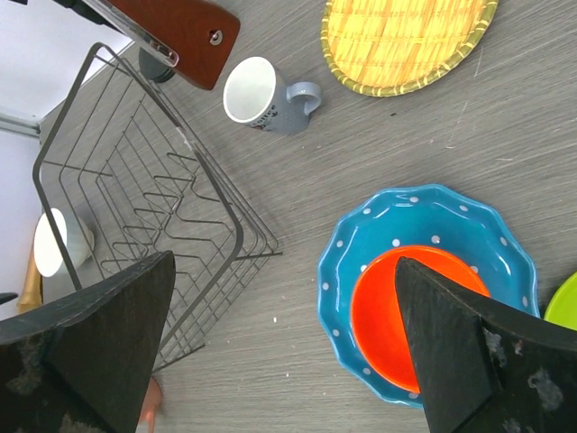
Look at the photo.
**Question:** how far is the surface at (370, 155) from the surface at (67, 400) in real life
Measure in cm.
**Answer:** The distance is about 36.9 centimeters.

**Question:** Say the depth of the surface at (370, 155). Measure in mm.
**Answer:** It's 409 millimeters away.

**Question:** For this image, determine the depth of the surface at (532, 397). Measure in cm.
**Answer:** Looks like 6.5 centimeters.

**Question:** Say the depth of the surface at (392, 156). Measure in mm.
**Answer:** Roughly 394 millimeters.

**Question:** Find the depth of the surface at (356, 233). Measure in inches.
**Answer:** Depth: 15.6 inches.

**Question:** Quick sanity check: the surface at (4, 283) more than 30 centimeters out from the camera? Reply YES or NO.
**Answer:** YES

